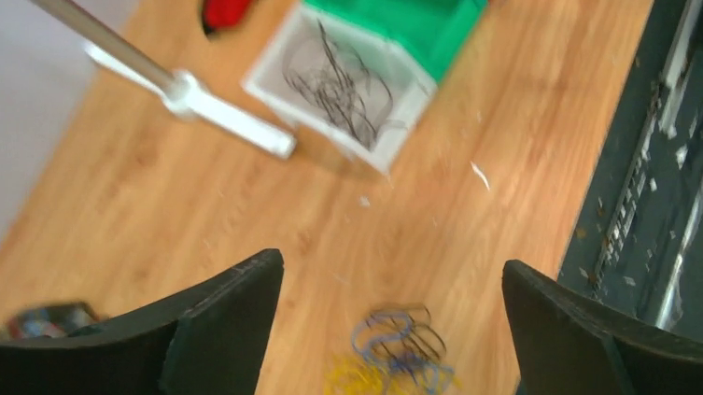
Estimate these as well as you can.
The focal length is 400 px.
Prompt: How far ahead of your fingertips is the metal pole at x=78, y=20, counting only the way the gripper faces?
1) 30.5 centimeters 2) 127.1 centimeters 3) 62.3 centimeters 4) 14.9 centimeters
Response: 1) 30.5 centimeters

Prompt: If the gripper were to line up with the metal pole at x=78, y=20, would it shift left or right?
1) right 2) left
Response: 2) left

